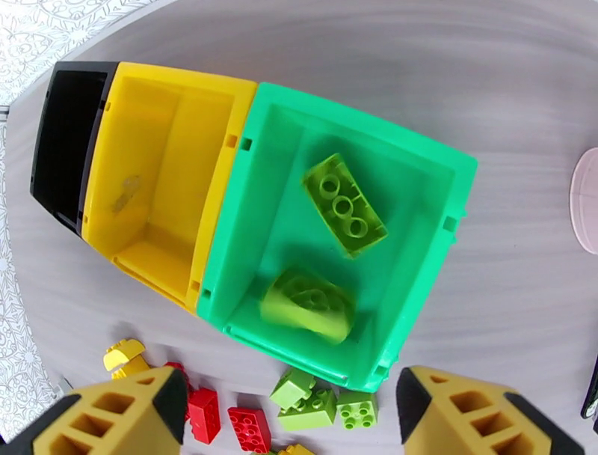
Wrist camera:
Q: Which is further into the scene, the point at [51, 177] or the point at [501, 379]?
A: the point at [51, 177]
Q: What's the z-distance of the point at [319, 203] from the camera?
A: 20.4 centimeters
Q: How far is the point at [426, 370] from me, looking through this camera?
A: 8.3 centimeters
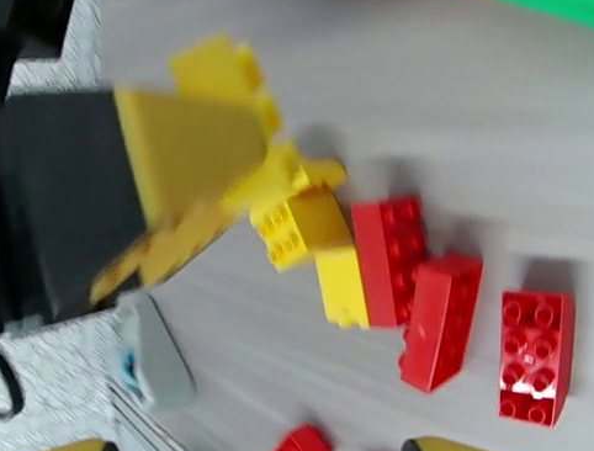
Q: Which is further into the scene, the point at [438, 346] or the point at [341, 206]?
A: the point at [341, 206]
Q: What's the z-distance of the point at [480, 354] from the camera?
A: 25.1 centimeters
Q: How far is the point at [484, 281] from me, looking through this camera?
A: 24.4 centimeters
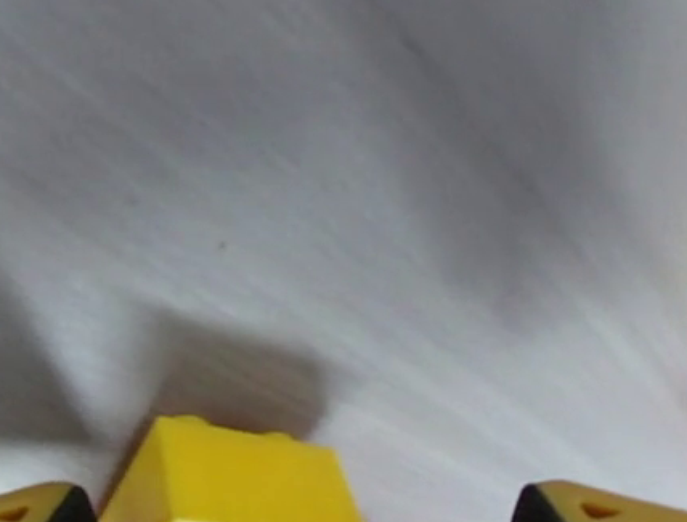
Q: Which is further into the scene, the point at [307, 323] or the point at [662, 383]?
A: the point at [662, 383]
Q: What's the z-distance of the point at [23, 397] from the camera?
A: 9.1 centimeters
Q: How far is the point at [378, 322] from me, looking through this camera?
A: 10.4 centimeters
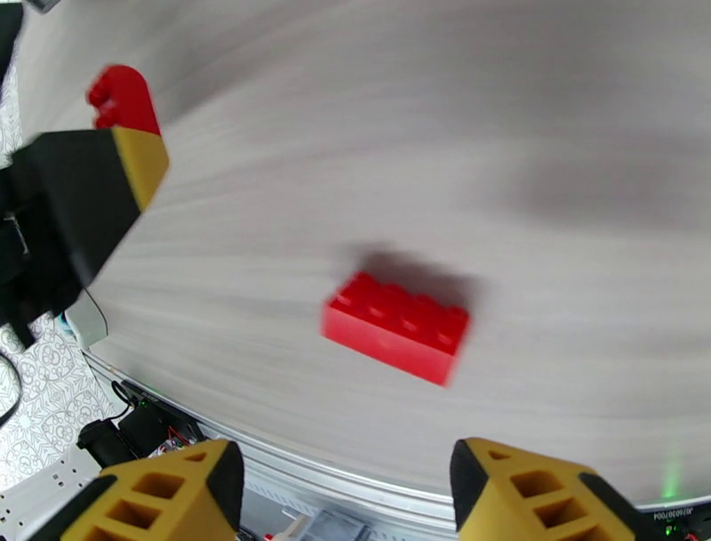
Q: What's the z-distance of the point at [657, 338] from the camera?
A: 12.5 centimeters
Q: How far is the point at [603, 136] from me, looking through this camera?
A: 10.8 centimeters
